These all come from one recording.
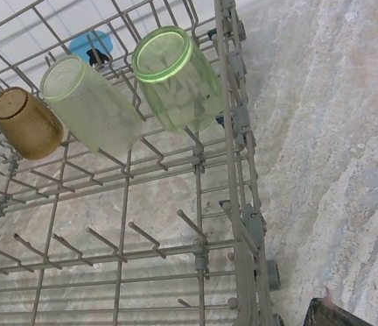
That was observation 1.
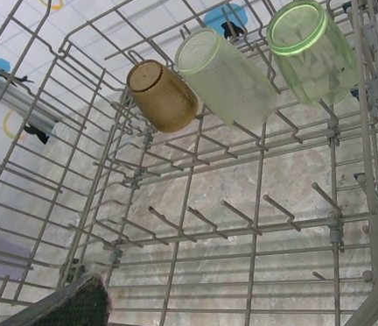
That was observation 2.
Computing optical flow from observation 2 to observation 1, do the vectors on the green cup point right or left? left
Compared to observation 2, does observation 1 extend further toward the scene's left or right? right
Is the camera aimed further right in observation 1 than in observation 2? yes
